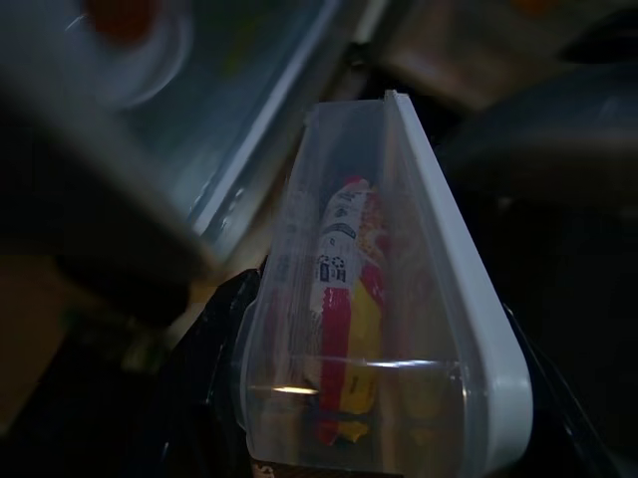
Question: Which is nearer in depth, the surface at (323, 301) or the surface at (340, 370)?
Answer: the surface at (340, 370)

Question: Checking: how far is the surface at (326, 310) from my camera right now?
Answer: 3.6 inches

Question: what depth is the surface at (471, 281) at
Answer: 3.0 inches

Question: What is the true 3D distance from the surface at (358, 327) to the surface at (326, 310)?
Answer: 0.3 inches

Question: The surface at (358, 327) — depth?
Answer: 3.5 inches

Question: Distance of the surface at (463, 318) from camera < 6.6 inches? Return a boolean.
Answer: true

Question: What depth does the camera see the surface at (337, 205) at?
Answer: 5.4 inches

